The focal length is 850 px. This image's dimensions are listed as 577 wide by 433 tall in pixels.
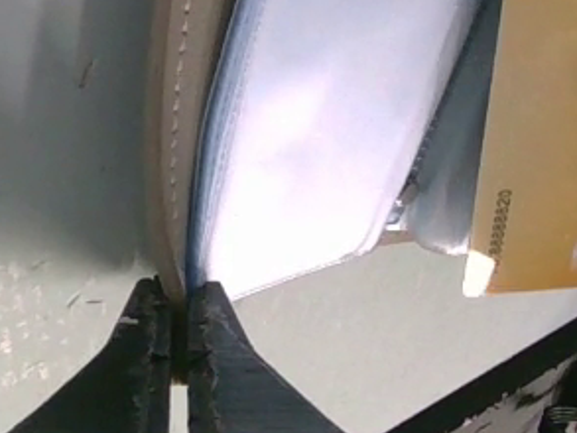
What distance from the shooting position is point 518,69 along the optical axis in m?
0.159

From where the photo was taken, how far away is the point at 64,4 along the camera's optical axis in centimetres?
11.2

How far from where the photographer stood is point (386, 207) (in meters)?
0.178

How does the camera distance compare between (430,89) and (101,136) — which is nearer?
(101,136)

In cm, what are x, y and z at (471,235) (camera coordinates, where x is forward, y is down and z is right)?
(18.2, 0.4, 3.7)

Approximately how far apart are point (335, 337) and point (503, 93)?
0.083 meters

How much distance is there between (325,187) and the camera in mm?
159

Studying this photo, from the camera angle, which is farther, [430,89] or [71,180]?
[430,89]

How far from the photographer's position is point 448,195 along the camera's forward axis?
18.3 cm

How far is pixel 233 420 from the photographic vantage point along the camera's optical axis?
87 mm

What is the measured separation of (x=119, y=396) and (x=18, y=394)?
6.9 cm

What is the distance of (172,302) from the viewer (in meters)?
0.137

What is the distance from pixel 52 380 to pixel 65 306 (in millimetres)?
19

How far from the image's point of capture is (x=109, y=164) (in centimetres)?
13.5

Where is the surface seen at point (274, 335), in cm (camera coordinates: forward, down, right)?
(19.9, 2.8, -0.4)

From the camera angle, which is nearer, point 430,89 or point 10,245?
point 10,245

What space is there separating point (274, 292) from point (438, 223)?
3.8cm

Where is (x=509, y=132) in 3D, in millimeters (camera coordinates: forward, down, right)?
(167, -16, 41)

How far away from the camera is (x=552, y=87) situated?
0.532 ft

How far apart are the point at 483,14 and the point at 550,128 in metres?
0.026
